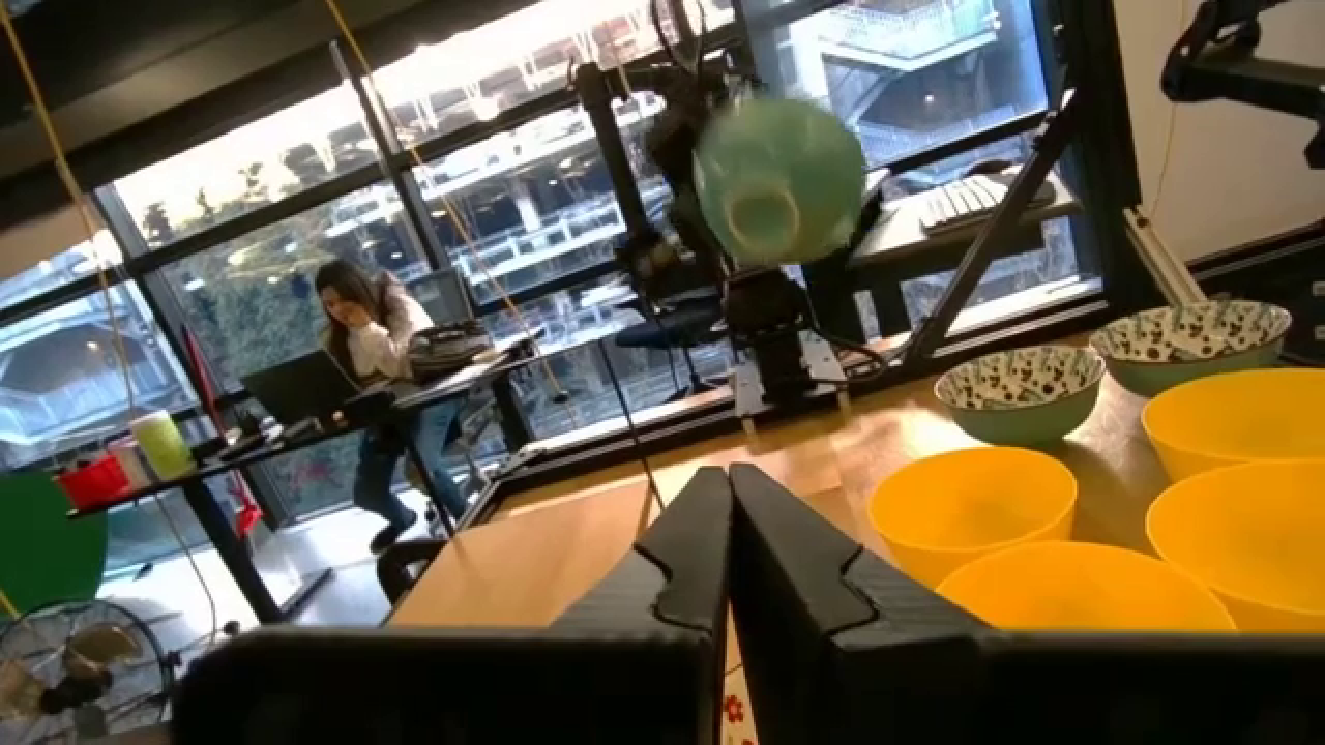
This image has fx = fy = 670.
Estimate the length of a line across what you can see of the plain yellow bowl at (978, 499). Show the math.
Actual span ≈ 11.2 cm
Edges: (884, 539), (1068, 471)
Apparent span = √((1068 - 884)² + (539 - 471)²) = 196 px
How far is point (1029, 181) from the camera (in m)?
0.663
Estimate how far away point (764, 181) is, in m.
0.505
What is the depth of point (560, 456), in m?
0.822
